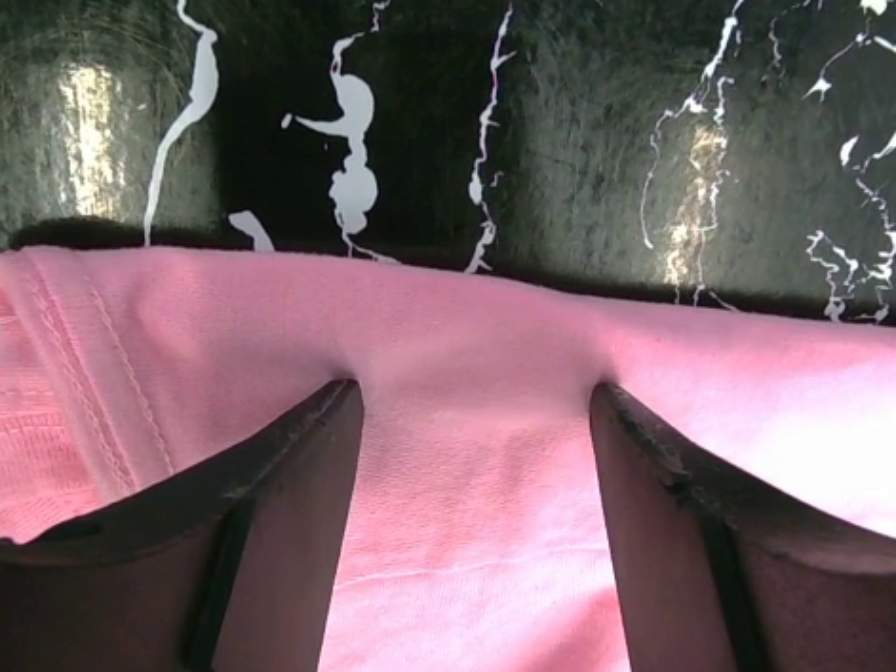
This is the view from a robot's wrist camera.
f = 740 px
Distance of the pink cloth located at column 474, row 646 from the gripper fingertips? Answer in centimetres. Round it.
7 cm.
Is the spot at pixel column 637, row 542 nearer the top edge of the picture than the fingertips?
No.
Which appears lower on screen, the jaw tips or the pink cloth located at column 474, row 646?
The pink cloth located at column 474, row 646.
